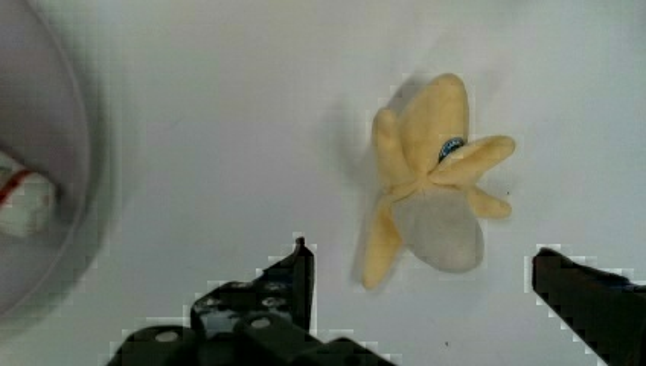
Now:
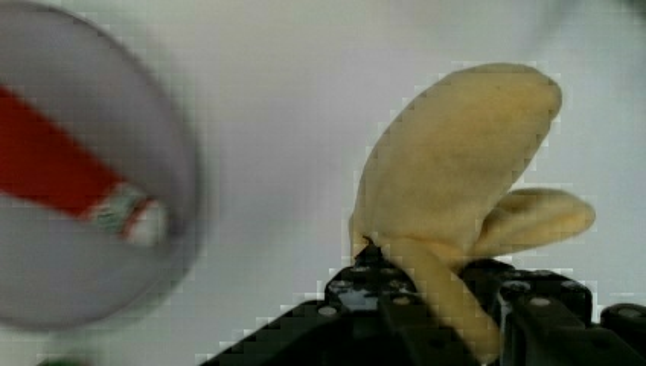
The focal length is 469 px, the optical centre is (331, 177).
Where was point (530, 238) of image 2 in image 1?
moved
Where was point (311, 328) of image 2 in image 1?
on the gripper
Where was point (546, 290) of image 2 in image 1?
on the gripper
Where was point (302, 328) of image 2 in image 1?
on the gripper
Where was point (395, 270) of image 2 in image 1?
on the gripper
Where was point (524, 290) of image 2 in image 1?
on the gripper
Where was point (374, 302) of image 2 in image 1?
on the gripper
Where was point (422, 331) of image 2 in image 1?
on the gripper
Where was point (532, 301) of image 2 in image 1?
on the gripper
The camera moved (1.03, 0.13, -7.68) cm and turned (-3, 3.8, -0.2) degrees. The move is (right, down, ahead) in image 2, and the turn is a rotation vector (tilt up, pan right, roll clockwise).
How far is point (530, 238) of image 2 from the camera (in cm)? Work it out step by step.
Same point in image 1: it moved, so can't triangulate
Depth ≈ 17.5 cm
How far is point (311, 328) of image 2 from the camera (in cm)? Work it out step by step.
Same point in image 1: it moves with the camera, so can't triangulate
Depth ≈ 9.9 cm
